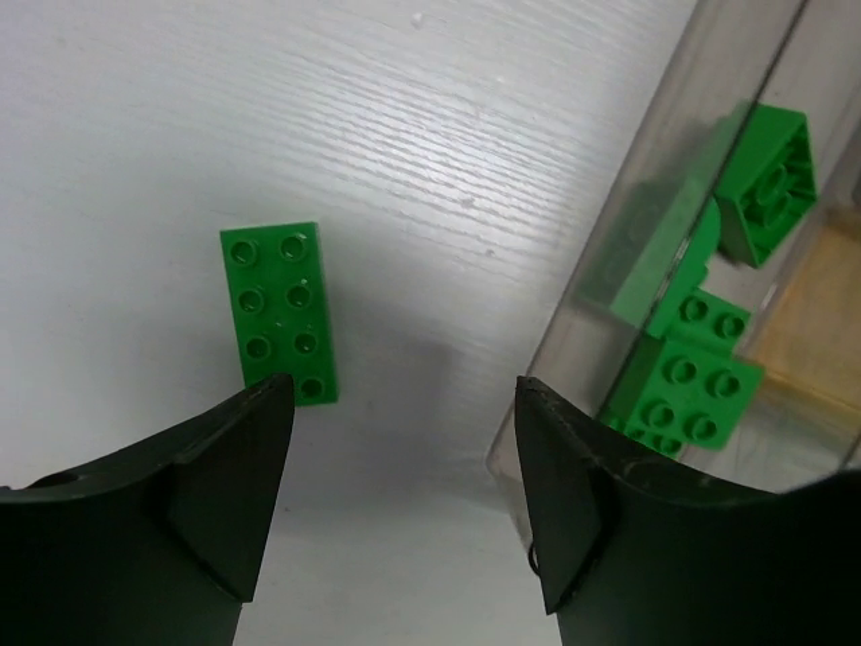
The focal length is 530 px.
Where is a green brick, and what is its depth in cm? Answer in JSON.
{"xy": [680, 390], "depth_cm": 17.4}
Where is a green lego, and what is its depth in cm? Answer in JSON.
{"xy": [273, 263], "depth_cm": 17.6}
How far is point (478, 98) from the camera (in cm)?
17.9
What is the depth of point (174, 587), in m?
0.079
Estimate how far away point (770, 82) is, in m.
0.186
